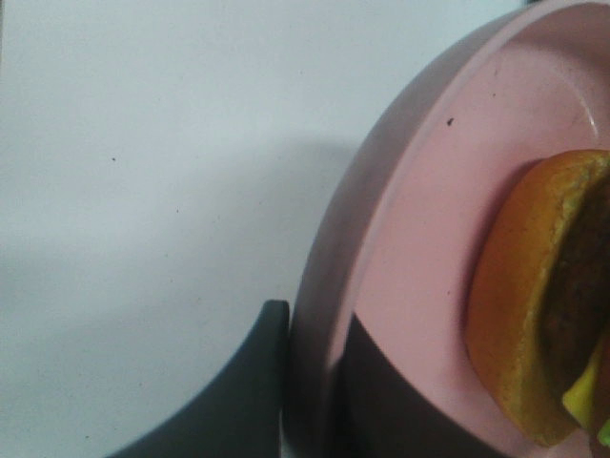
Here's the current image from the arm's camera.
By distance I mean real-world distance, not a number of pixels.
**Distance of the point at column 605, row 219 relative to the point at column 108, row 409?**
About 0.216 meters

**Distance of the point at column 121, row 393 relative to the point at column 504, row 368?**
About 0.174 meters

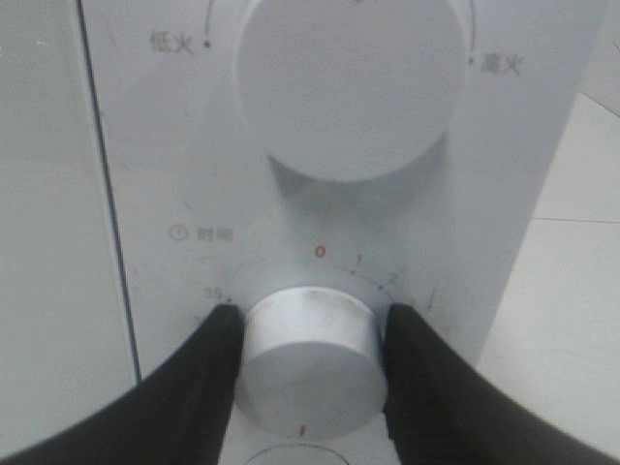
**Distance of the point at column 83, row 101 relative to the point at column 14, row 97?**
About 0.013 meters

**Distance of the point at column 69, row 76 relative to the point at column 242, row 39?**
About 0.040 meters

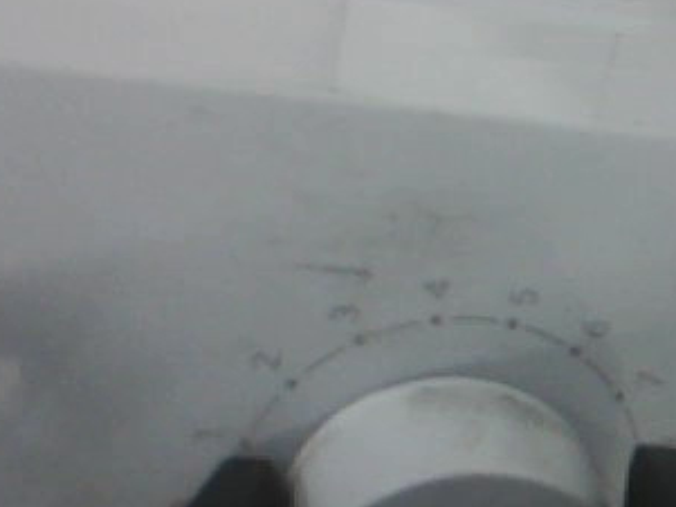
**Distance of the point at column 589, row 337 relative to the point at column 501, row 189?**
About 0.019 meters

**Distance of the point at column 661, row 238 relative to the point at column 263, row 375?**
About 0.043 meters

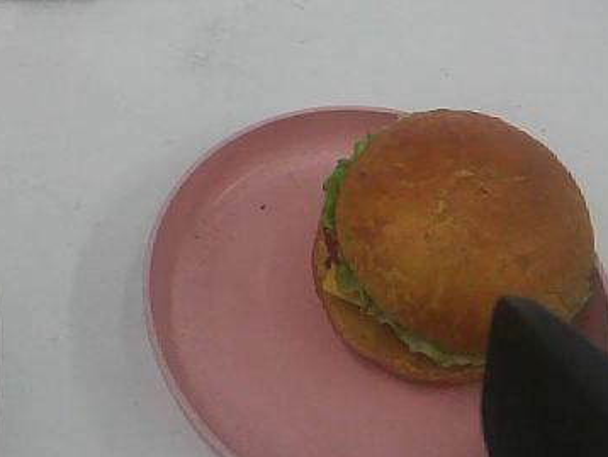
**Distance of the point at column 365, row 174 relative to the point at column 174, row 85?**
About 0.177 meters

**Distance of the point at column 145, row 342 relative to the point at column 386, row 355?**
About 0.107 meters

